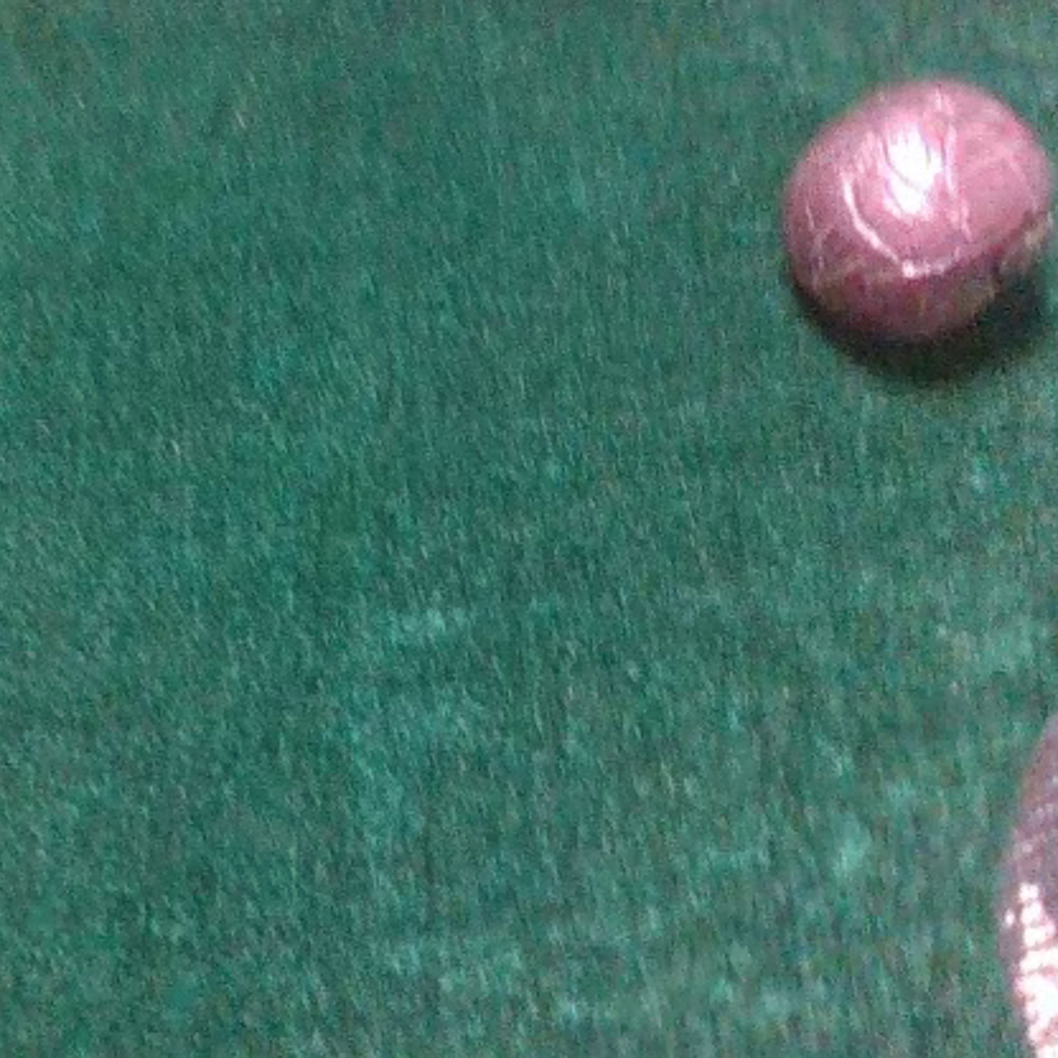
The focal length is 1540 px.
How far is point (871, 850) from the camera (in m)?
0.345
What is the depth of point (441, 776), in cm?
34.6
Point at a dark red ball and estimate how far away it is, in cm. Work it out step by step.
Pixel: (916, 209)
Edges: (837, 119), (994, 299)
Span in pixels = sqrt((994 - 837)^2 + (299 - 119)^2) = 239 px
Physical span: about 5.6 cm
Distance from the camera = focal length * physical span / span in pixels = 1540 * 5.6 / 239 = 36.1 cm
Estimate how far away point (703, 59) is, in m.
0.428
